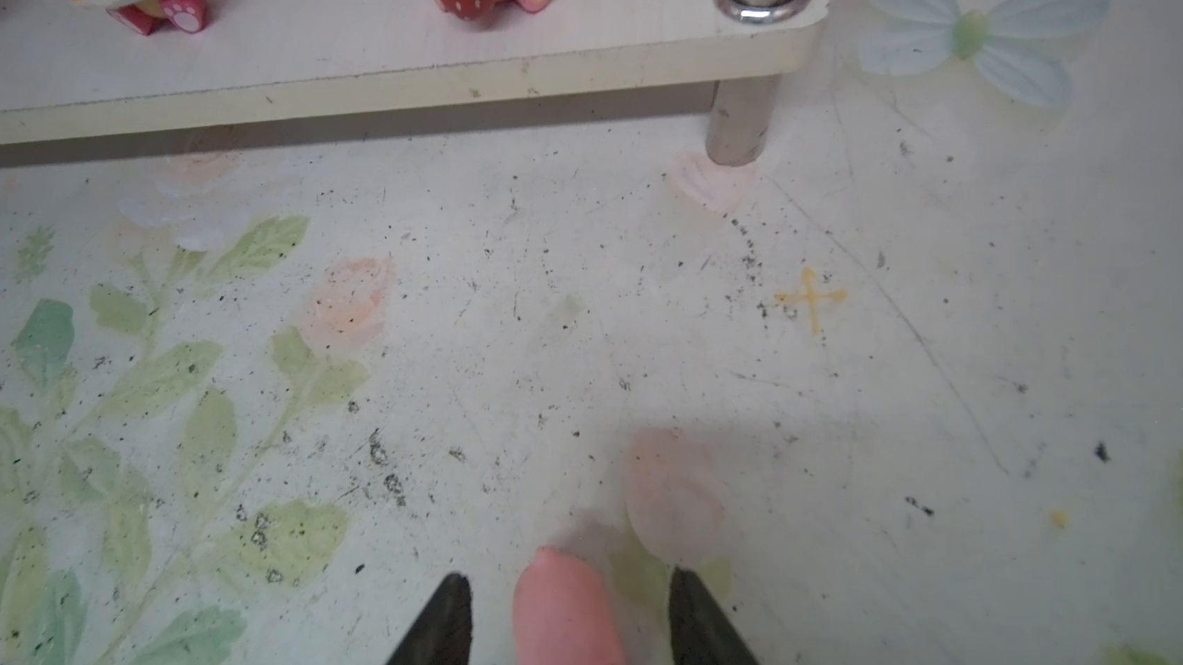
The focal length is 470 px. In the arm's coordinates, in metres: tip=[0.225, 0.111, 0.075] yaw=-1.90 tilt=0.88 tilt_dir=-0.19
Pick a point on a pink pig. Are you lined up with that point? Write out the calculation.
Pink pig: at (569, 647)
Where the gripper would land if lowered straight down: (590, 581)
Gap right in the picture ≈ -0.005 m
Gap up in the picture ≈ -0.016 m
Picture right, in the arm's axes = (cos(yaw), sin(yaw)) = (cos(-1.90), sin(-1.90)) = (-0.323, -0.946)
Picture up, in the arm's axes = (-sin(yaw), cos(yaw)) = (0.946, -0.323)
Move = gap right × picture right + gap up × picture up = -0.005 × (-0.323, -0.946) + (-0.016) × (0.946, -0.323) = (-0.014, 0.010) m
Target = tip + move = (0.225, 0.111) + (-0.014, 0.010) = (0.211, 0.121) m
Length of the move = √((-0.014)² + 0.010²) = 0.017 m
Lined up (within 0.02 m)? 0.017 < 0.02, so yes
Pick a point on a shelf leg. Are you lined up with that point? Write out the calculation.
Shelf leg: at (746, 99)
Where the gripper would land if lowered straight down: (590, 581)
Gap right in the picture ≈ 0.066 m
Gap up in the picture ≈ 0.157 m
Picture right, in the arm's axes = (cos(yaw), sin(yaw)) = (cos(-1.90), sin(-1.90)) = (-0.323, -0.946)
Picture up, in the arm's axes = (-sin(yaw), cos(yaw)) = (0.946, -0.323)
Move = gap right × picture right + gap up × picture up = 0.066 × (-0.323, -0.946) + 0.157 × (0.946, -0.323) = (0.127, -0.113) m
Target = tip + move = (0.225, 0.111) + (0.127, -0.113) = (0.352, -0.002) m
Length of the move = √(0.127² + (-0.113)²) = 0.170 m
Lined up (within 0.02 m)? 0.170 ≥ 0.02, so no
